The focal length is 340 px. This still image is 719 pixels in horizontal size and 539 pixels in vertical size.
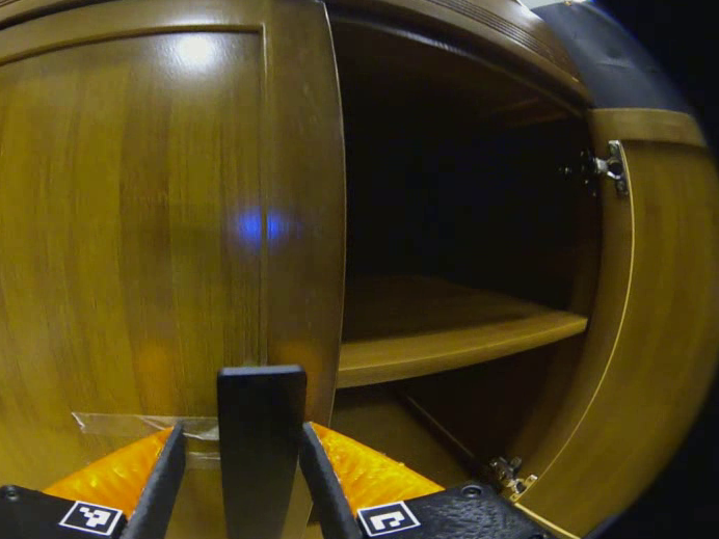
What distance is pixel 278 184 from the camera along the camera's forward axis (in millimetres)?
120

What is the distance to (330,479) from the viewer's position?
0.09 m

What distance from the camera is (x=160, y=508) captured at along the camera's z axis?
0.212 ft

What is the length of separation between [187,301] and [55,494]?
0.10 meters

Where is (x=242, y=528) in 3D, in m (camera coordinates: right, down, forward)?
(-0.046, 0.154, 0.116)

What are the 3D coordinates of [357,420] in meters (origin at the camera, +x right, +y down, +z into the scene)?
(0.012, 0.266, 0.478)

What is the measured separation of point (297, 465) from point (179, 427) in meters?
0.06

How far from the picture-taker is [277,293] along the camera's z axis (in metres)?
0.12

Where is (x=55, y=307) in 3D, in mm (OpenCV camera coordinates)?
(-114, 16, 86)

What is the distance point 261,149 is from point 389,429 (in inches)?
19.34

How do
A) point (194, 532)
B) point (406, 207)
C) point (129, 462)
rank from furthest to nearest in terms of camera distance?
1. point (406, 207)
2. point (194, 532)
3. point (129, 462)

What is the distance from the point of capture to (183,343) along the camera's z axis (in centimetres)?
11.4

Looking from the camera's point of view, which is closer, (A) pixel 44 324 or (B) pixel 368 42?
(A) pixel 44 324

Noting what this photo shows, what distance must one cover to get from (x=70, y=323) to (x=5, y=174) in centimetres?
7.6

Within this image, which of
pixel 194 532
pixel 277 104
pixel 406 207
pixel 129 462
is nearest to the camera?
pixel 129 462

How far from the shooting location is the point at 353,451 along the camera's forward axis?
0.338 feet

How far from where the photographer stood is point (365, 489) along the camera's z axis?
0.08 metres

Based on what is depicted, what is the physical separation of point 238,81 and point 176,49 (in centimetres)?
3.1

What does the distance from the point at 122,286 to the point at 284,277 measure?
63 mm

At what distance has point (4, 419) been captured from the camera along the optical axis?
73 mm

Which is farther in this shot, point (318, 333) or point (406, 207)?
point (406, 207)

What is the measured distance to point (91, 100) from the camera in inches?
3.08

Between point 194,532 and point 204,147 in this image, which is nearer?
point 204,147
